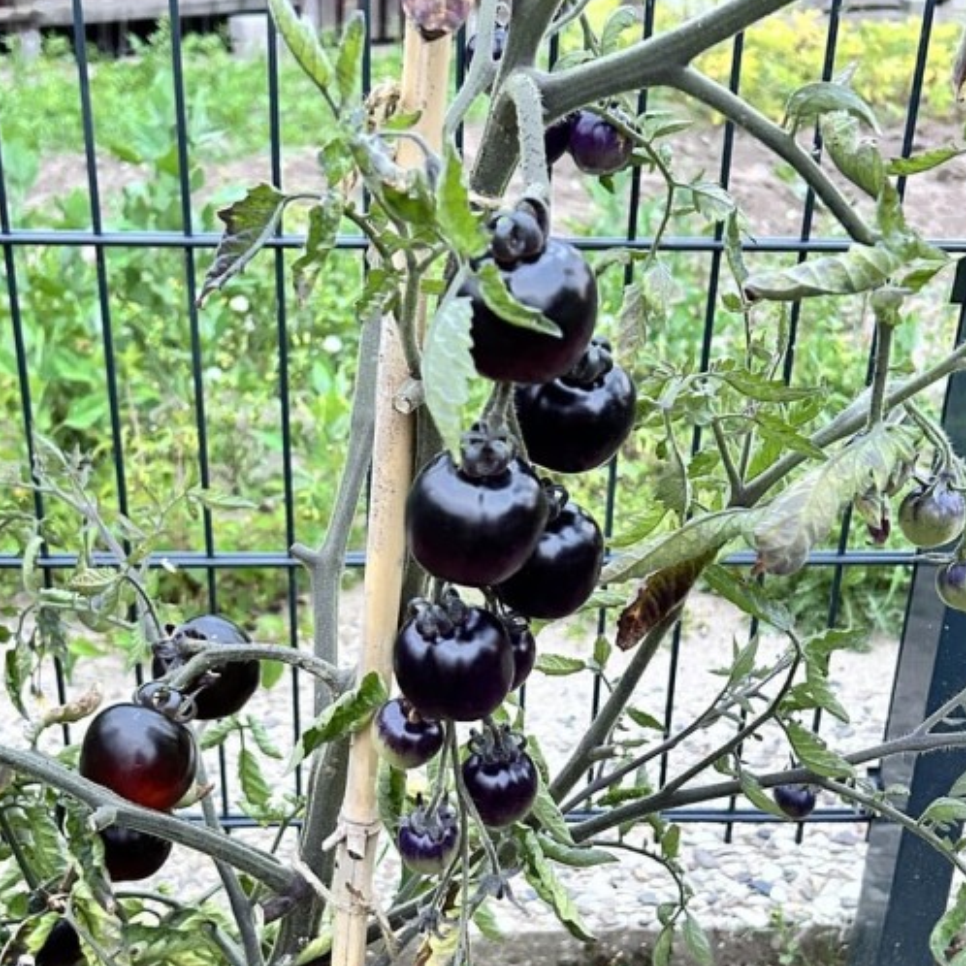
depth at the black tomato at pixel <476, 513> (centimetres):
76
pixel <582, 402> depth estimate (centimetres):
80
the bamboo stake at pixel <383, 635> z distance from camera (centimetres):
92
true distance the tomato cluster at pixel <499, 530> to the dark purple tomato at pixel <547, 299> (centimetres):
8
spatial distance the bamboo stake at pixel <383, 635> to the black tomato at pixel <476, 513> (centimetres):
17
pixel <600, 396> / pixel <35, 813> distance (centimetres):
40
